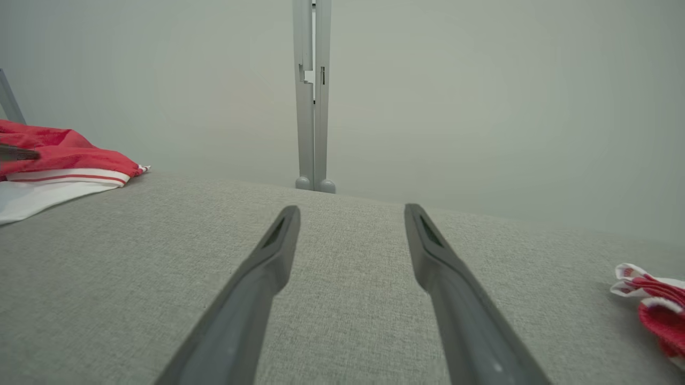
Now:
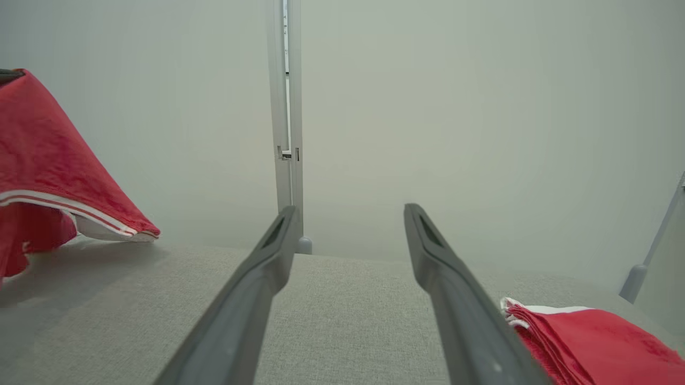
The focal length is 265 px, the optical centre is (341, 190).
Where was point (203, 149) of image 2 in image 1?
[212, 69]
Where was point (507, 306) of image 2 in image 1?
[628, 275]
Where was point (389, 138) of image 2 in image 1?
[443, 56]
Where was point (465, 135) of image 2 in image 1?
[546, 55]
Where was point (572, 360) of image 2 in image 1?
out of view
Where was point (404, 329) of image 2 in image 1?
hidden
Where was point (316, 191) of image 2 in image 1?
[343, 125]
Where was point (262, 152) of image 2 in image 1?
[281, 73]
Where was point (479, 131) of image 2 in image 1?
[565, 50]
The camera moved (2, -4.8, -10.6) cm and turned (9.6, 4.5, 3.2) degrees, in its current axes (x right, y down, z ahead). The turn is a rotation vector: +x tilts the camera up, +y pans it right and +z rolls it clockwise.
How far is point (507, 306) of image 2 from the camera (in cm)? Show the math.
Match in image 1: (628, 275)
Lens distortion: too large to triangulate
Estimated depth ≈ 31.0 cm
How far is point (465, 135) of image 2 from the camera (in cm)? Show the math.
Match in image 1: (546, 55)
Lens distortion: too large to triangulate
Estimated depth ≈ 62.8 cm
